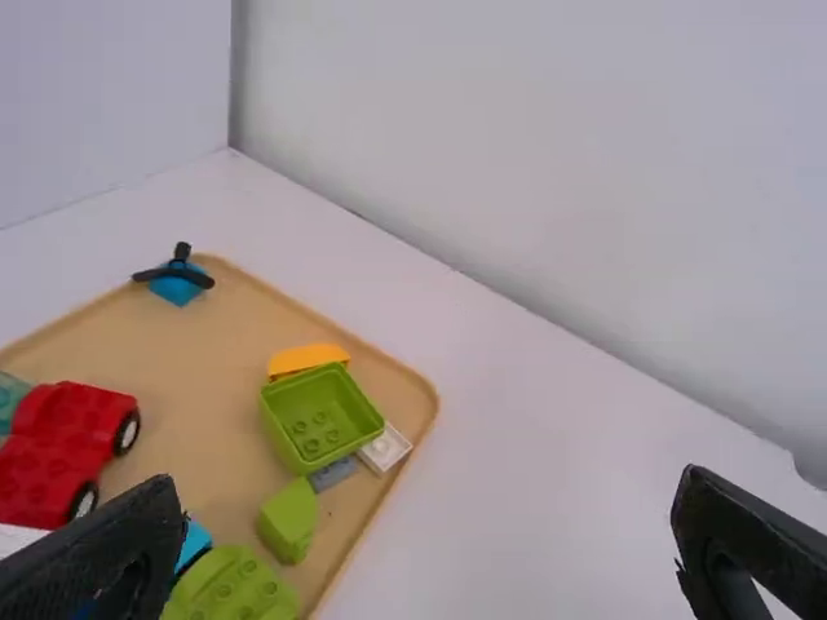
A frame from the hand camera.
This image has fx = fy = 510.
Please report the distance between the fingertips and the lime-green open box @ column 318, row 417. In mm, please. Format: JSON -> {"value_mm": 265}
